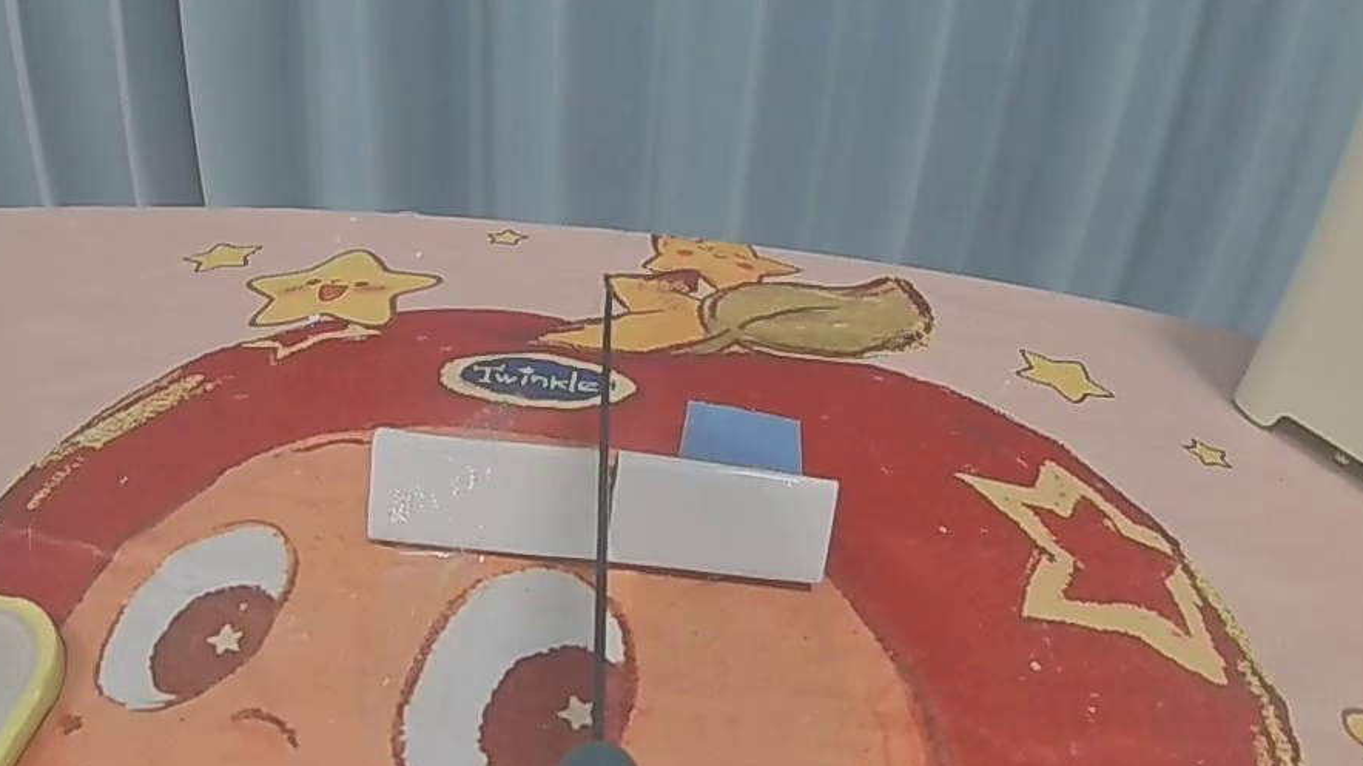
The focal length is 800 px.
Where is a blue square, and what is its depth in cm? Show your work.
Pixel: (725, 435)
Edges: (684, 428), (802, 446)
Size in pixels = √((802 − 684)² + (446 − 428)²) = 119 px
Real size ≈ 3.8 cm
Distance = focal length × real size ÷ size in pixels = 800 × 3.8 ÷ 119 = 25.5 cm
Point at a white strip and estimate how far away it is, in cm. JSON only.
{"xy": [437, 492], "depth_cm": 19.7}
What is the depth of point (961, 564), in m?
0.21
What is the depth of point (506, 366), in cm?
28.2
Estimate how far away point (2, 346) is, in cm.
28.5
